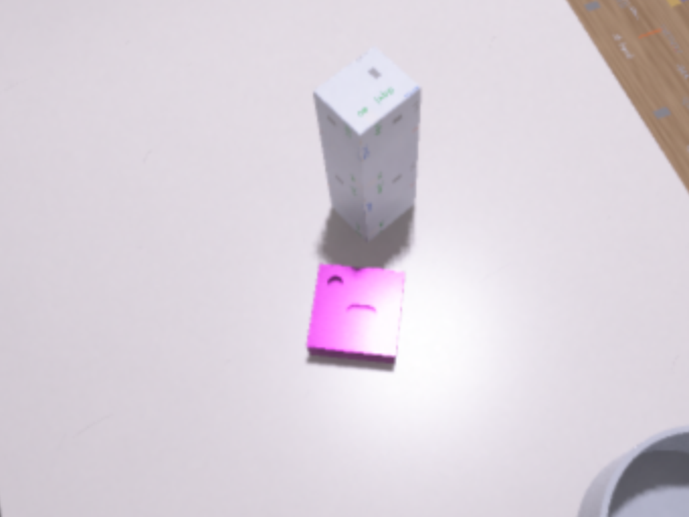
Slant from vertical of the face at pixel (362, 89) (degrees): 90
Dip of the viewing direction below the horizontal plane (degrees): 67
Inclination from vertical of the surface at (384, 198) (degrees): 0
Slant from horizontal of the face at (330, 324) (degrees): 0
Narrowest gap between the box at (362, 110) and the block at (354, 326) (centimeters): 3
